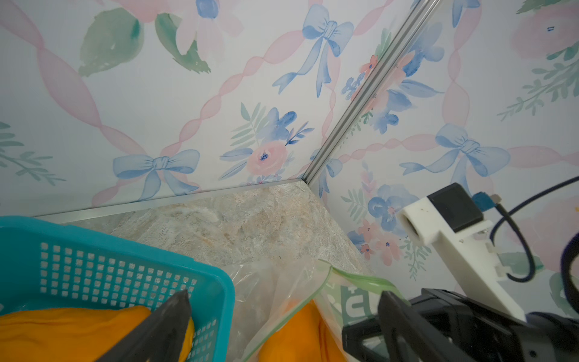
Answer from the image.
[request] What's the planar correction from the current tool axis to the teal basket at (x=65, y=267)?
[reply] 10.0 in to the left; 3.8 in down.
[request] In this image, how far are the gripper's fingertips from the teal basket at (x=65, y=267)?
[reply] Approximately 11.4 in.
